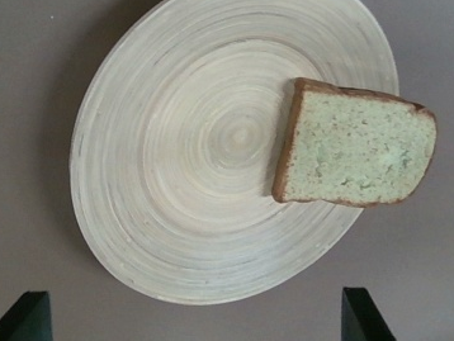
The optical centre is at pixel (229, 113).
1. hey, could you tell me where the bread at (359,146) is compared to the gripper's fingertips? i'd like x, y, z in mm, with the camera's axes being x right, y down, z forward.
(128, -32, 281)
